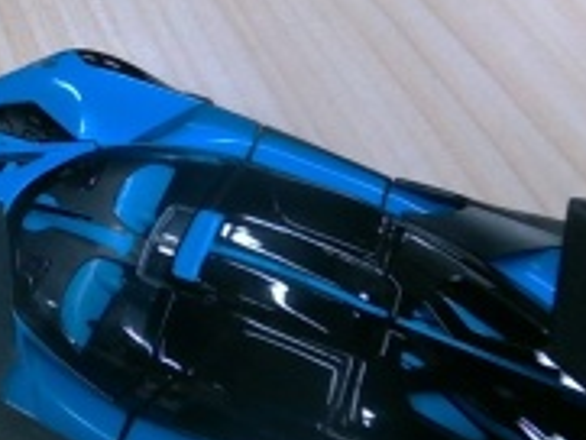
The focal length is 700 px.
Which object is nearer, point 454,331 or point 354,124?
point 454,331

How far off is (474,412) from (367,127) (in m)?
0.073

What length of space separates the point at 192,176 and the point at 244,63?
2.11 inches

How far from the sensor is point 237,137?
121 mm

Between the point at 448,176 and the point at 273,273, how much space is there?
0.067 m

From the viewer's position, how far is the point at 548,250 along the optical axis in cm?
11.7

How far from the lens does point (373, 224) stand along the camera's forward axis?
0.359 ft

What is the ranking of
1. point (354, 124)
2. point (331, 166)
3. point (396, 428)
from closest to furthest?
point (396, 428) < point (331, 166) < point (354, 124)

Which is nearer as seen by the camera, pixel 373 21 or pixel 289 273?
pixel 289 273

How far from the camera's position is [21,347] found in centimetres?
9.9

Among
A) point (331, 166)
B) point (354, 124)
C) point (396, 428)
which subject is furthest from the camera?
point (354, 124)

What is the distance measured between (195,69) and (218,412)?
86mm

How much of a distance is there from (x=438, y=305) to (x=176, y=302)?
0.038 meters

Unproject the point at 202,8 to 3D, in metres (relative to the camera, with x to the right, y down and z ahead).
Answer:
(-0.022, -0.051, 0.165)

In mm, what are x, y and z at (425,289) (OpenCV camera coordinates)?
(19, 10, 105)

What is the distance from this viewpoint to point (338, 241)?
0.105 metres

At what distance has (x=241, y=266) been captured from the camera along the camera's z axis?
99 millimetres

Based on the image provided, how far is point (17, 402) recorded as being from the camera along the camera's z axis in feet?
0.317

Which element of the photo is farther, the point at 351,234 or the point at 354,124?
the point at 354,124

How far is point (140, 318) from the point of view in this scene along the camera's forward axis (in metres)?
0.100

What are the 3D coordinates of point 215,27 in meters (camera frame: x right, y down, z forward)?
(-0.019, -0.045, 0.163)

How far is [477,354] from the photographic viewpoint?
0.337 ft

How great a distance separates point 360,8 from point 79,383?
116mm
